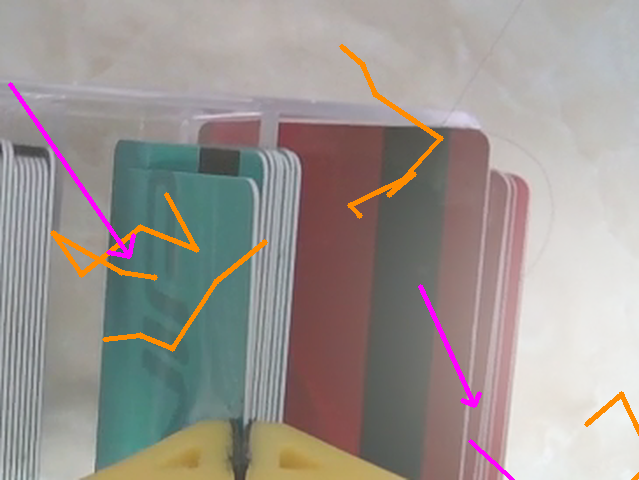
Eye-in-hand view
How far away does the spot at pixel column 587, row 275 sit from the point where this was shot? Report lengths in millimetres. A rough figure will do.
202 mm

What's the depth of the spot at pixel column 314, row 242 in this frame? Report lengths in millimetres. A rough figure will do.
105 mm

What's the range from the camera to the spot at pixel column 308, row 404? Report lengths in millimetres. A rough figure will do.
106 mm

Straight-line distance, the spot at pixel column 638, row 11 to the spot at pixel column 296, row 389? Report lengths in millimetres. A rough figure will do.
155 mm

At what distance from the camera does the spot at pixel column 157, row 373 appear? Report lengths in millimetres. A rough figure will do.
112 mm

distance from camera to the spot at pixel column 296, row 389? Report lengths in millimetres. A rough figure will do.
105 mm

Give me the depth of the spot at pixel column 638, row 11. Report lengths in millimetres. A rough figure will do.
197 mm

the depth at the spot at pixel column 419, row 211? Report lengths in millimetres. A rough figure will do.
109 mm

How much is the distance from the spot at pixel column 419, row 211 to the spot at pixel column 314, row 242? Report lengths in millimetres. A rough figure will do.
17 mm

